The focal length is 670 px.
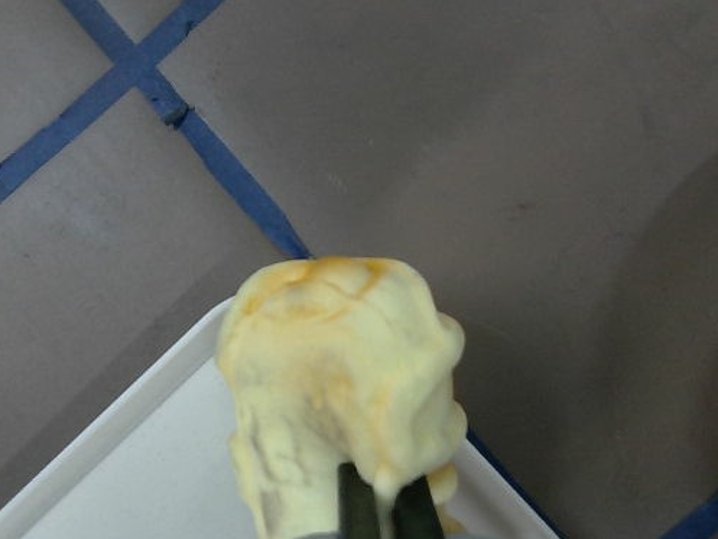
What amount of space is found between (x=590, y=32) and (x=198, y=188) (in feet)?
0.459

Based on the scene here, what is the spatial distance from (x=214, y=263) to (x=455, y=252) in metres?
0.081

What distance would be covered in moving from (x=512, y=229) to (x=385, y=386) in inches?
3.48

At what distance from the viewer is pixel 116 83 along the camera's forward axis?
0.751 feet

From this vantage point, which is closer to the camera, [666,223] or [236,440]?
[236,440]

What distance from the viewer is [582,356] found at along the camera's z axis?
222mm

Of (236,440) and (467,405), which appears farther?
(467,405)

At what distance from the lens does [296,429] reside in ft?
0.554

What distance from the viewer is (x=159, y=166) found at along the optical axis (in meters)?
0.228

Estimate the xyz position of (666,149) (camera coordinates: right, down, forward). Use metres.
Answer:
(0.100, -0.039, 0.222)

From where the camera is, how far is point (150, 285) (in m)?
0.227

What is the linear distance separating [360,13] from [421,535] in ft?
0.555

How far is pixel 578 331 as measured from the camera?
222 mm

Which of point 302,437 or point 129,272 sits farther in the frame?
point 129,272

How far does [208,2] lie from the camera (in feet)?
0.749

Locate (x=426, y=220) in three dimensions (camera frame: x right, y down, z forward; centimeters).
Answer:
(2.2, -1.6, 22.4)

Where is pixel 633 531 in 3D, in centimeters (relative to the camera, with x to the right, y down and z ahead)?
(8.8, 8.4, 22.0)

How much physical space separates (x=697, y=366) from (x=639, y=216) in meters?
0.052

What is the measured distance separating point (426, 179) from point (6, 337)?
155 mm

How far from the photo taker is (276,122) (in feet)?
0.744

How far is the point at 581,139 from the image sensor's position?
0.223 metres
